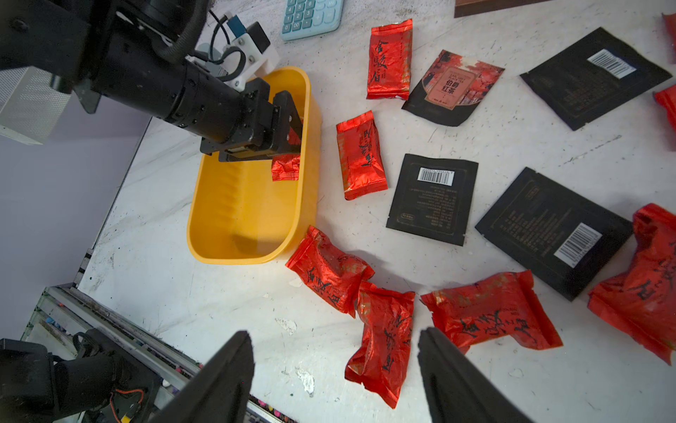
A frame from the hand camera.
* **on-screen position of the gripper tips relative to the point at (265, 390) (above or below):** above
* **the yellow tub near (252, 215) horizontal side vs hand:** left
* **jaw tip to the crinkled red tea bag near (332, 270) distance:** 14.9 cm
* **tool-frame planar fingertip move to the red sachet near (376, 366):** right by 3.7 cm, down by 12.3 cm
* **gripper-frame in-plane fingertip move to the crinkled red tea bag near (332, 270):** left by 0.3 cm, down by 7.6 cm
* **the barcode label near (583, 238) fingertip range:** 24.2 cm
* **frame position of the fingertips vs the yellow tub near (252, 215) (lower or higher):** lower
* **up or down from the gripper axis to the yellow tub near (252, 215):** down
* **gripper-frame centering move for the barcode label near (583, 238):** right by 21.4 cm, down by 2.6 cm
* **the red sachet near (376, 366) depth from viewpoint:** 20.9 cm
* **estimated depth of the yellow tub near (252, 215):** 34.8 cm
